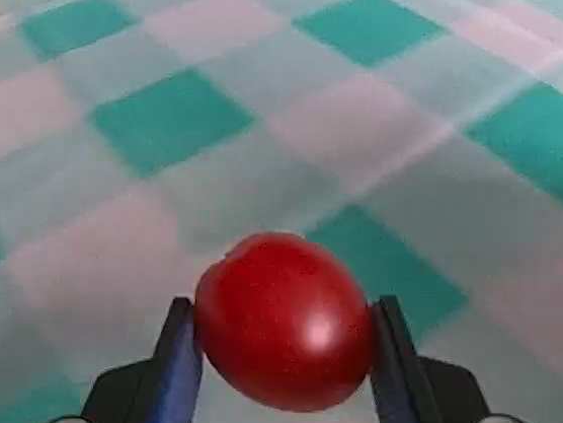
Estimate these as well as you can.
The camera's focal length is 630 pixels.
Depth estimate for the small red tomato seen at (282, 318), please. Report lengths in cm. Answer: The small red tomato seen at (282, 318) has a depth from the camera of 10 centimetres.
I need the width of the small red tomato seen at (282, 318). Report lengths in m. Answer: The width of the small red tomato seen at (282, 318) is 0.03 metres.
